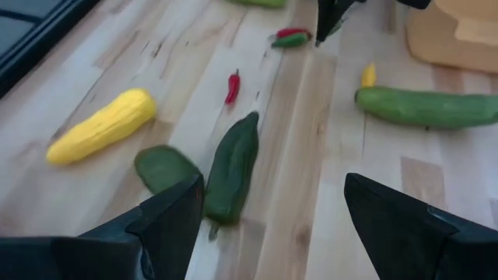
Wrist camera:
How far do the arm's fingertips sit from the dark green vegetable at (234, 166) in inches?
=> 5.5
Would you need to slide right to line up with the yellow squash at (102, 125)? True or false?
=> false
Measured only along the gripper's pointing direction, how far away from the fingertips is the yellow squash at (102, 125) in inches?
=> 6.1
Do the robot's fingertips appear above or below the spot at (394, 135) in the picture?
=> below
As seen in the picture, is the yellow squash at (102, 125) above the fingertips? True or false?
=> true
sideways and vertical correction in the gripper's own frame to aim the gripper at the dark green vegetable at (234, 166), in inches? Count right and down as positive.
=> (-1.1, 2.0)
